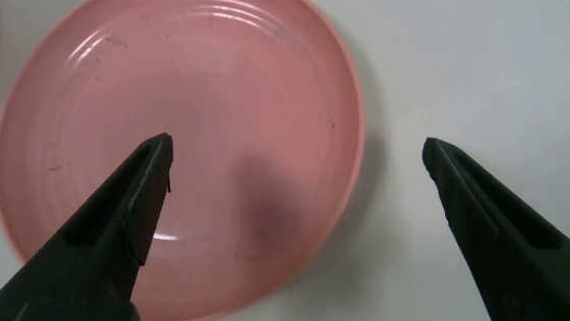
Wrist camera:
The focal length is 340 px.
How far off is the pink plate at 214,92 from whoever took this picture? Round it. About 0.20 meters from the camera.
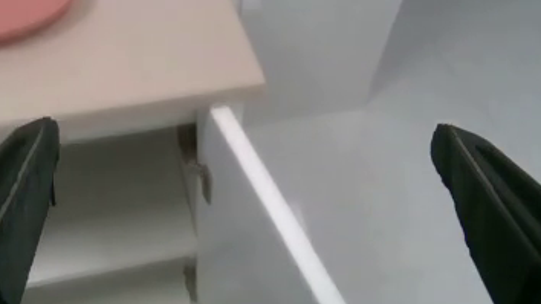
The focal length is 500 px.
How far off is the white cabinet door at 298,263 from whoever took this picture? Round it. About 0.38 meters from the camera.
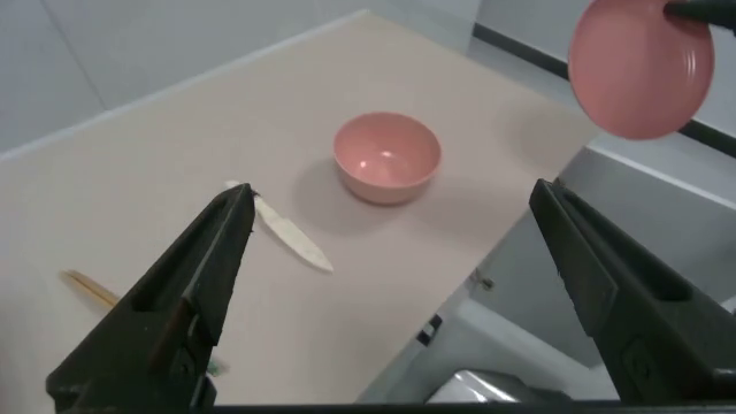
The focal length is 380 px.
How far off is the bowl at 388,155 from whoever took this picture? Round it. About 0.57 meters from the camera.
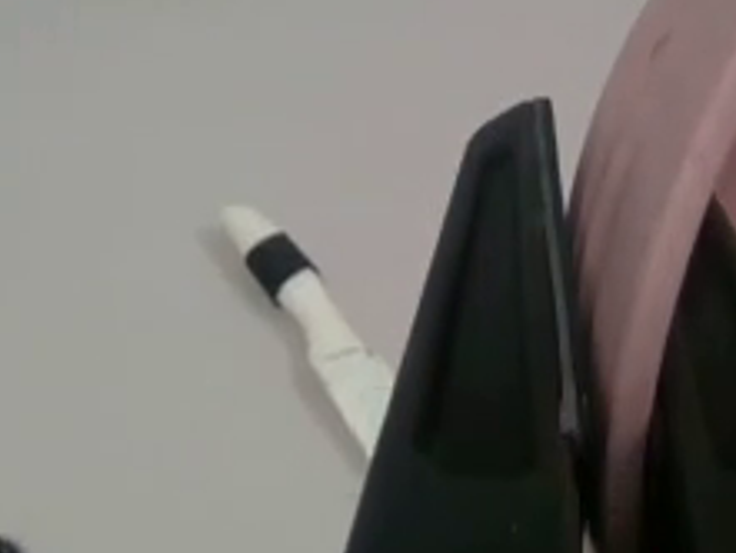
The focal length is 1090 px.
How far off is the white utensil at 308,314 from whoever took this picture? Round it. About 0.46 meters from the camera.
